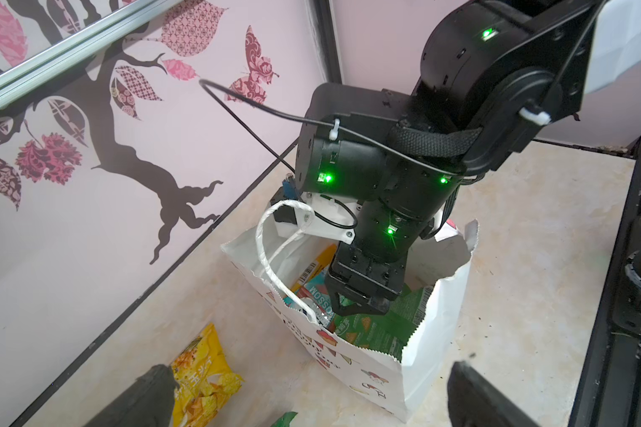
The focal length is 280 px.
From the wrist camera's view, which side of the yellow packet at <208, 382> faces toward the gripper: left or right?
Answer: Right
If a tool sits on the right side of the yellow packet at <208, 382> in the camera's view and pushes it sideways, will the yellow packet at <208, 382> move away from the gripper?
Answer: Yes
